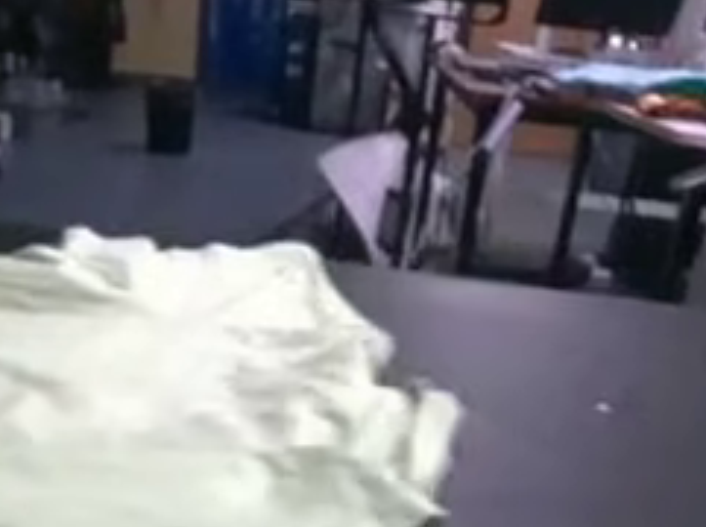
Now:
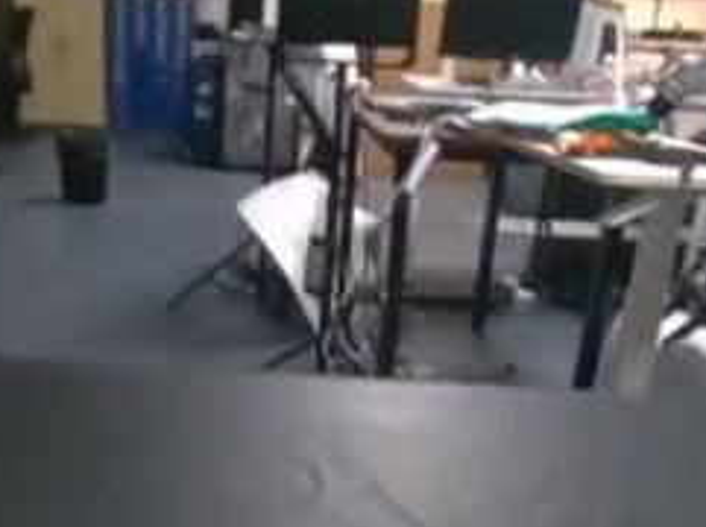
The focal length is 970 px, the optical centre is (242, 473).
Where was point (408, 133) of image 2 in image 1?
[492, 91]
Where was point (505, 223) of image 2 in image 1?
[587, 199]
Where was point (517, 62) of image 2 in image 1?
[614, 35]
